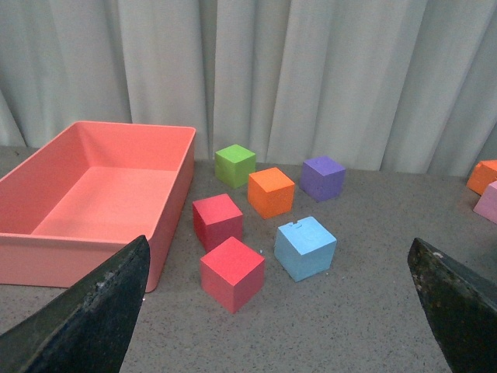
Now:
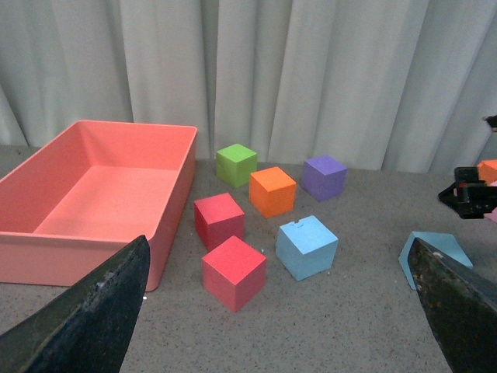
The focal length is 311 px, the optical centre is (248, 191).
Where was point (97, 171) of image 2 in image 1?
[96, 172]
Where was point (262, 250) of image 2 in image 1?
[260, 251]
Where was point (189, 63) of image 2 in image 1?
[188, 64]
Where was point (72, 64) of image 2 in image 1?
[71, 65]
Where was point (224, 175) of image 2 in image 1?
[223, 175]
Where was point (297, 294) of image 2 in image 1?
[295, 294]
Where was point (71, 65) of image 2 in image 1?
[70, 66]
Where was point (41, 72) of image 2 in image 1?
[39, 73]
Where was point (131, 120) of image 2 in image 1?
[130, 120]
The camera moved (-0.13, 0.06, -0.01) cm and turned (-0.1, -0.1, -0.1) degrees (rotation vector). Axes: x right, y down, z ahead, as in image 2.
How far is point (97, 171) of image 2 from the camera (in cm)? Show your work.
In image 1: (96, 172)
Lens distortion: small
Without the rotation = (96, 172) rotated by (0.1, 0.1, 0.1) degrees = (97, 171)
Shift in x = 97 − 97 = 0 px, too small to triangulate
Depth ≈ 65.1 cm
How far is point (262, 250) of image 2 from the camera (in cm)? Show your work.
In image 1: (260, 251)
Lens distortion: small
Without the rotation = (260, 251) rotated by (0.1, 0.1, 0.1) degrees = (260, 250)
Shift in x = 260 − 262 = -2 px, too small to triangulate
Depth ≈ 48.6 cm
